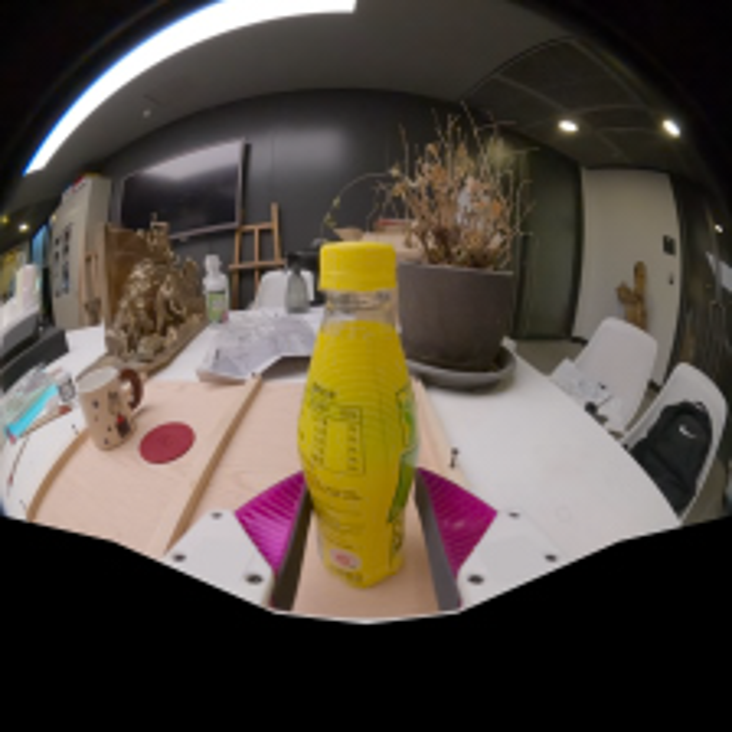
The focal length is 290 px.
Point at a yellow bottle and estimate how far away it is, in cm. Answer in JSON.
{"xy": [357, 429], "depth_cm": 11.3}
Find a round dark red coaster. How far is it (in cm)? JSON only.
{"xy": [165, 442], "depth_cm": 30.3}
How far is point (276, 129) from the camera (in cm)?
182.1
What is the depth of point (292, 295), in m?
0.927
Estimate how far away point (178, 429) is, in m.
0.334
